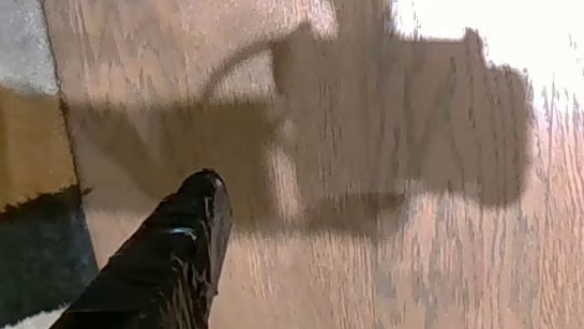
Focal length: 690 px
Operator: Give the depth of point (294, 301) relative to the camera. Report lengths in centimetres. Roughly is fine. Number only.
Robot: 53
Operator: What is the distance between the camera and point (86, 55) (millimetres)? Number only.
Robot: 522
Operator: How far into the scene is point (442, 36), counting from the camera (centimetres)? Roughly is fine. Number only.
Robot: 47
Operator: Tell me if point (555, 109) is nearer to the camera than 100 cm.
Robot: Yes
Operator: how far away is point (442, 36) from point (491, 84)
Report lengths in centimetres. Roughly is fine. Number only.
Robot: 5
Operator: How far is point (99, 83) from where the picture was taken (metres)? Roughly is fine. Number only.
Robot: 0.52
